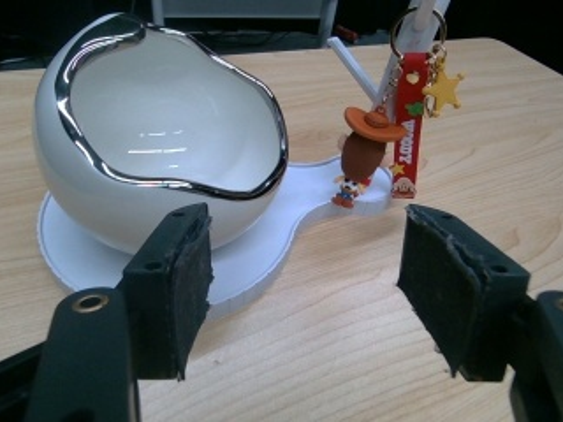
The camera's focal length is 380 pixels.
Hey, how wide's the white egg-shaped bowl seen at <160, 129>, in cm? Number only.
12

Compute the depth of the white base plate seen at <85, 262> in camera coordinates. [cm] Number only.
22

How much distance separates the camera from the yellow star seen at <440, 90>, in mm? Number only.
222

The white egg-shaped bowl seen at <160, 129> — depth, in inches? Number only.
10

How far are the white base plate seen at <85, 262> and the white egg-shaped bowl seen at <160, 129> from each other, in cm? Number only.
10

